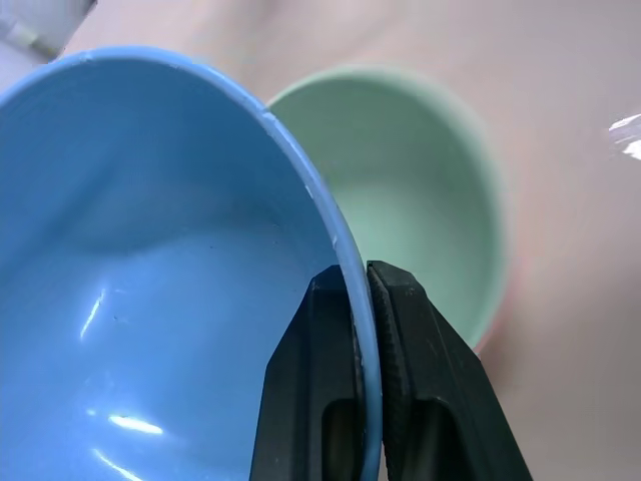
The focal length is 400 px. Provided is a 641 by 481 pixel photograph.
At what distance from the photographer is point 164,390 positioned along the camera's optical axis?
131 millimetres

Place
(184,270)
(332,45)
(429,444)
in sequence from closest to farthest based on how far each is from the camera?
(429,444)
(184,270)
(332,45)

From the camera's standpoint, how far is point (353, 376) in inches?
2.38

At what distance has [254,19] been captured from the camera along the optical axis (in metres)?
0.361

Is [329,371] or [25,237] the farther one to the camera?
[25,237]

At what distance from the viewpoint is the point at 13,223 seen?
0.415 feet

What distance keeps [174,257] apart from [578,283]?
0.168 meters

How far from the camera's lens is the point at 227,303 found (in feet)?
0.401

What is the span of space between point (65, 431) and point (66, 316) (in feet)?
0.130

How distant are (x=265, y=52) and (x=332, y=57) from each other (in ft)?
0.261

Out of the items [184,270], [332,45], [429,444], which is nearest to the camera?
[429,444]

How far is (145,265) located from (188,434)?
0.191ft

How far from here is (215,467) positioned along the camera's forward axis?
12.4 centimetres

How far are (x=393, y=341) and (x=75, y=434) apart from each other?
0.428 feet

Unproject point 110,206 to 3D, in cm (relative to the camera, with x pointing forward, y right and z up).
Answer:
(12.9, -6.9, 1.2)

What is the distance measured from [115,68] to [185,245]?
0.057m

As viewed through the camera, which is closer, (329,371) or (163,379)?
(329,371)

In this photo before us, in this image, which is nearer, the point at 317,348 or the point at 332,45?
the point at 317,348

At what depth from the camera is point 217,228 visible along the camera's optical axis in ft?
0.401

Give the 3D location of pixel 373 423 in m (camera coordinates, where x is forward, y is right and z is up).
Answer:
(0.064, 0.009, -0.030)

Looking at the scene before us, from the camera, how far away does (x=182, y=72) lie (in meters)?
0.079

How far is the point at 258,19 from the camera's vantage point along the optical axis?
0.357 meters

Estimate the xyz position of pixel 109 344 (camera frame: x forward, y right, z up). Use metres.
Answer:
(0.137, -0.074, -0.036)
